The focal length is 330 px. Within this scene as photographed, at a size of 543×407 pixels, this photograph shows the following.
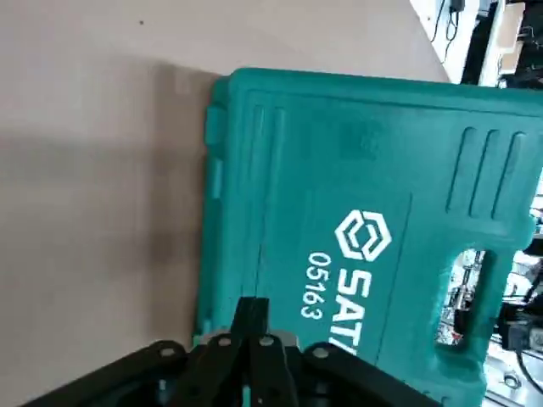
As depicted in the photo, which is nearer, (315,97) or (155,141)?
(315,97)

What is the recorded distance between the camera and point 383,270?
0.25 metres

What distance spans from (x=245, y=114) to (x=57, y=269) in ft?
0.60

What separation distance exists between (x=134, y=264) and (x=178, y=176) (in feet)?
0.30

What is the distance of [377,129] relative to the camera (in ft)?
0.74

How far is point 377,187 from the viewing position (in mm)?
234

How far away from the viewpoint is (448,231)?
0.23 metres

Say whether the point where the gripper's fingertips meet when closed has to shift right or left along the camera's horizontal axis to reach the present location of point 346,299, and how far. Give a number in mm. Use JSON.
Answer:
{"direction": "right", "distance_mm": 67}

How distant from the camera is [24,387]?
245 millimetres

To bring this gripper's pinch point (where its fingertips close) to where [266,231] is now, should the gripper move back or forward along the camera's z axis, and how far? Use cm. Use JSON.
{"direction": "forward", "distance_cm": 11.0}

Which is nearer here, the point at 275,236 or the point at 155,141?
the point at 275,236

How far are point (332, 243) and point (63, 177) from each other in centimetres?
20.3

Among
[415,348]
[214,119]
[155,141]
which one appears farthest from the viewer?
[214,119]

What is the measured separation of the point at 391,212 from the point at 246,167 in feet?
0.37

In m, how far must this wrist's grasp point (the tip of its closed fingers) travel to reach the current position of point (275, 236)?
0.11

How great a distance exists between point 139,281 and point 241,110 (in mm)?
183

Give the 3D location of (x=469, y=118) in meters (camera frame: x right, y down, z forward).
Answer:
(0.127, -0.058, 0.210)

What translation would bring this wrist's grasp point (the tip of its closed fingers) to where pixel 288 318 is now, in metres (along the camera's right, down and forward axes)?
(0.022, 0.042, 0.120)

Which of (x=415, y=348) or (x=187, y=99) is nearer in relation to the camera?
(x=415, y=348)

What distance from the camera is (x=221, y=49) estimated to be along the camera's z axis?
324 mm

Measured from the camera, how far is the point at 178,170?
0.31m

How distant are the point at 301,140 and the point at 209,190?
0.427 ft

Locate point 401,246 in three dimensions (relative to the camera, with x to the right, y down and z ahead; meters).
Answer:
(0.094, 0.028, 0.240)

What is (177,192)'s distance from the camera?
12.60 inches

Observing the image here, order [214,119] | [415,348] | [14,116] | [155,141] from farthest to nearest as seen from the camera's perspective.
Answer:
[214,119] → [155,141] → [415,348] → [14,116]

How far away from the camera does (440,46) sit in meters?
0.97

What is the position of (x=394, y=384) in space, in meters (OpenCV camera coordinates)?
(0.032, 0.047, 0.087)
